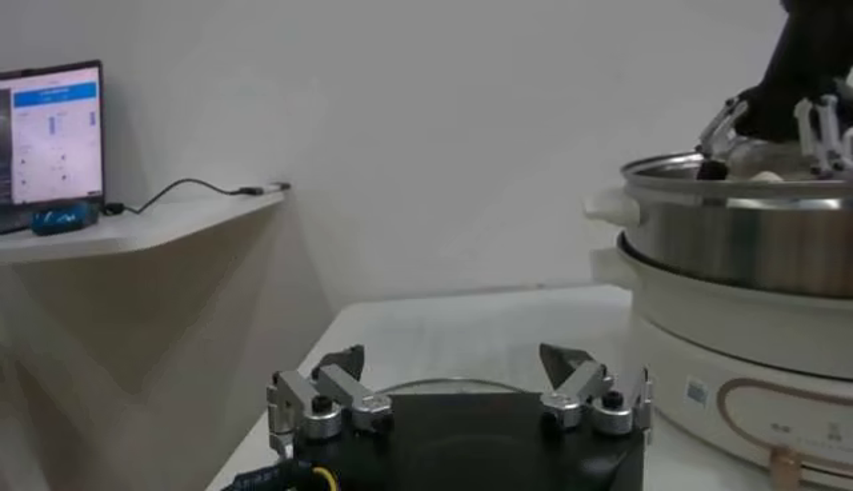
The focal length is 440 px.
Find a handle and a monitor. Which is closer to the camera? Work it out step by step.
Handle: at (611, 207), depth: about 38.8 cm
Monitor: at (51, 128), depth: about 73.1 cm
Compare the depths: 38.8 < 73.1
Answer: handle
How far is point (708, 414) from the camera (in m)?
0.332
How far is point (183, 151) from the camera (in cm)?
76.7
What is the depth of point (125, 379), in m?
0.897
